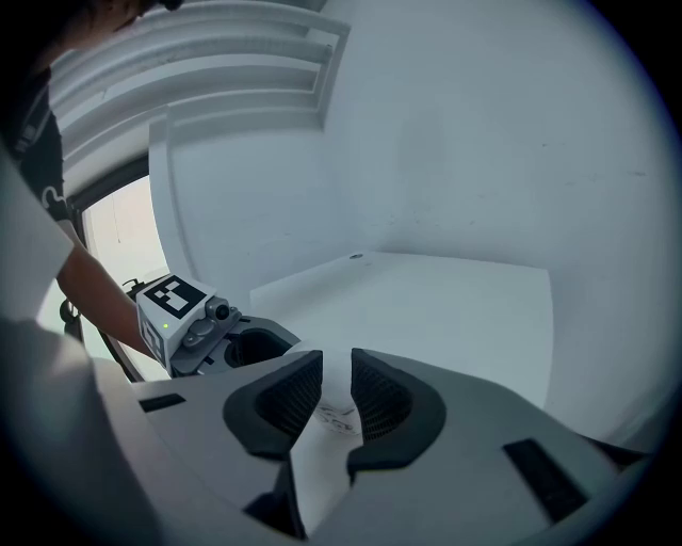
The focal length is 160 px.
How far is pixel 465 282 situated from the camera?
1.062ft

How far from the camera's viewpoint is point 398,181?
23.35 inches

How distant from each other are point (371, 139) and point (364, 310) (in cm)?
73.6

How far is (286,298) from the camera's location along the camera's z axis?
49.7 cm

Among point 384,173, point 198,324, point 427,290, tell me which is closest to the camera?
point 198,324

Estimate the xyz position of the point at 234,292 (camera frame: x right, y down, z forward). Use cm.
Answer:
(-56.3, 12.1, 76.6)

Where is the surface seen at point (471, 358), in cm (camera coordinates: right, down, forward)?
(17.4, 11.8, 16.4)

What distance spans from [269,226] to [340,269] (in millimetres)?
476

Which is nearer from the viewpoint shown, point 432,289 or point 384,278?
point 432,289

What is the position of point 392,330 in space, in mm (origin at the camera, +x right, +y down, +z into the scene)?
(92, 106, 269)

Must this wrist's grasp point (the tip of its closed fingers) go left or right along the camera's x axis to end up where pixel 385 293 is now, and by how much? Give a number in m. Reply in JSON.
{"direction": "right", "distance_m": 0.116}

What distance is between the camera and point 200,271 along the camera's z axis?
0.658m

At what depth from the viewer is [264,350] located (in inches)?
6.97

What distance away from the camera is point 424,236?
58.5cm

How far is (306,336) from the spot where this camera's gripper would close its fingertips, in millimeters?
221

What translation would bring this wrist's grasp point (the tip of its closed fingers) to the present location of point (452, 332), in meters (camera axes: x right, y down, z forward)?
(0.185, 0.046, 0.111)

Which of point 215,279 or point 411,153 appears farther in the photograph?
point 215,279

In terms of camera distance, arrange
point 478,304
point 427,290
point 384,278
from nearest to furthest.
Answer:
point 478,304 → point 427,290 → point 384,278

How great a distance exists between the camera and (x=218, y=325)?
0.148m

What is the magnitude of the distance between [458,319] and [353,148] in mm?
864

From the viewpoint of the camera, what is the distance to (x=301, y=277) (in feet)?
2.164

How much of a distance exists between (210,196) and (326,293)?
2.542ft

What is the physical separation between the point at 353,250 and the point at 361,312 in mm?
692

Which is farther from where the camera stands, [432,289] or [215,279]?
[215,279]

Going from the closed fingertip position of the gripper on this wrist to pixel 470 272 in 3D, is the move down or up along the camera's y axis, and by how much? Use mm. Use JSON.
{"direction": "up", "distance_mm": 47}

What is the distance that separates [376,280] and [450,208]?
1.173ft

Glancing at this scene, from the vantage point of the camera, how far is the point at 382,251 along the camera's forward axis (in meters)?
0.800
